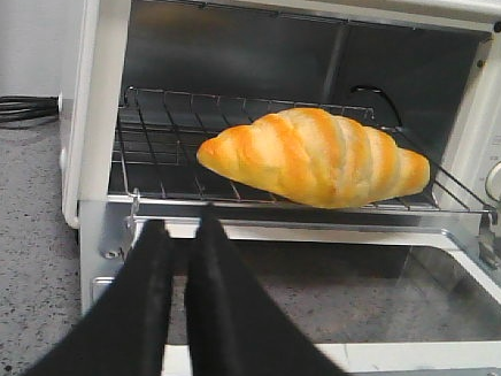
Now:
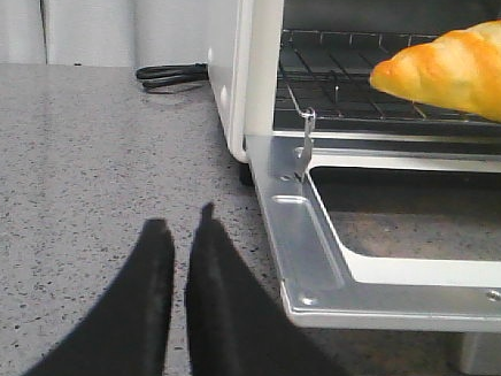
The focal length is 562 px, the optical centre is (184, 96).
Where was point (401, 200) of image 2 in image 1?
hidden
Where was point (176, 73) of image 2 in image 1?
[28, 106]
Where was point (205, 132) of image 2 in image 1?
[49, 179]
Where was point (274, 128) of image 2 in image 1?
[109, 192]
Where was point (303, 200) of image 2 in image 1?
hidden
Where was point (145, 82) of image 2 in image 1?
out of view
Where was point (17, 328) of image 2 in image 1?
out of view
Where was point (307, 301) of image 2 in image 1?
out of view
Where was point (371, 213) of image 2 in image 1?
hidden
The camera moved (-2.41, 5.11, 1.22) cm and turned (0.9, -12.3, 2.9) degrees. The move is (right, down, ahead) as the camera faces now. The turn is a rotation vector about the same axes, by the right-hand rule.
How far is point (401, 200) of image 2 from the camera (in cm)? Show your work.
Same point in image 1: hidden, so can't triangulate
Estimated depth ~ 37.3 cm
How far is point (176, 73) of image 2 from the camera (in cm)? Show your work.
Same point in image 1: (28, 106)
Lens distortion: small
Corrected for the turn = (28, 106) rotated by (-0.9, 12.3, -2.9) degrees = (153, 119)
Disparity in y = 119 - 73 = 46 px
Pixels from centre = 119 - 96 = 23 px
Depth = (focal length * move down - pixels from centre * move ahead) / disparity = (562 * 5.11 - 23 * 1.22) / 46 = (2871.82 - 28.06) / 46 = 2843.76 / 46 = 61.8 cm
